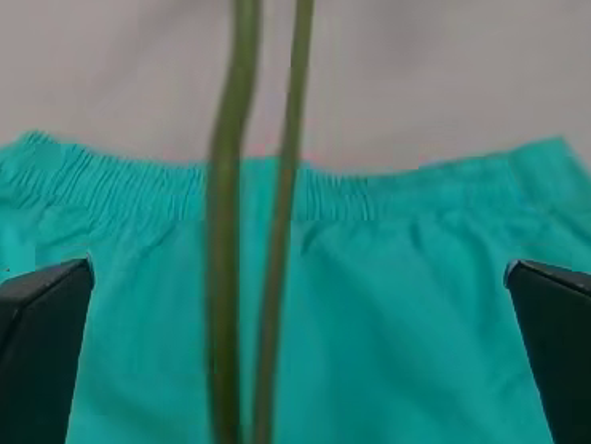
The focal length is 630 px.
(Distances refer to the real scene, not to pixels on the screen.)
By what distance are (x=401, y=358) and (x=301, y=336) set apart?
1.30 inches

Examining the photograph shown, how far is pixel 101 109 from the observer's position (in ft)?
0.876

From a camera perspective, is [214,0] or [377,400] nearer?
[377,400]

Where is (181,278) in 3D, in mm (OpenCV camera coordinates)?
(-39, 19, 208)

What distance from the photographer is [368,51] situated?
30.1 centimetres

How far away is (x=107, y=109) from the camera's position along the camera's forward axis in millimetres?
267

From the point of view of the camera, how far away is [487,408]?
202mm

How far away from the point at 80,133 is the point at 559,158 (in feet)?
0.624

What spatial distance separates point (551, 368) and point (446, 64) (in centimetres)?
22.9

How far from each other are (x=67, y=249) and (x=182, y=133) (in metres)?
0.077

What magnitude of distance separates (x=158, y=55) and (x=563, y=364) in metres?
0.241

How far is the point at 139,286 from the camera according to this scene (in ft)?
0.673

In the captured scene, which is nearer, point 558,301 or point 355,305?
point 558,301

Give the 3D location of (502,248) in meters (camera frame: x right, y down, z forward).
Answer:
(0.072, 0.010, 0.228)

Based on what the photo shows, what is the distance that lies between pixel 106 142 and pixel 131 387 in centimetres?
11.4

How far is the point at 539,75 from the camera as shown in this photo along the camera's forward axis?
30.4 centimetres

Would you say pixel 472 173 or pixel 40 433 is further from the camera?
pixel 472 173

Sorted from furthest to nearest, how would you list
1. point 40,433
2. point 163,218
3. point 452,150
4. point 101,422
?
point 452,150, point 163,218, point 101,422, point 40,433

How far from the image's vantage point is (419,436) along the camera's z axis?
196 millimetres

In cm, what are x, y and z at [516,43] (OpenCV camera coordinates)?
(10.5, -8.5, 31.5)

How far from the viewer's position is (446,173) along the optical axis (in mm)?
247

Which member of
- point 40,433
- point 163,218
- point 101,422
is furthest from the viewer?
point 163,218

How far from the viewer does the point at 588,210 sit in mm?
238
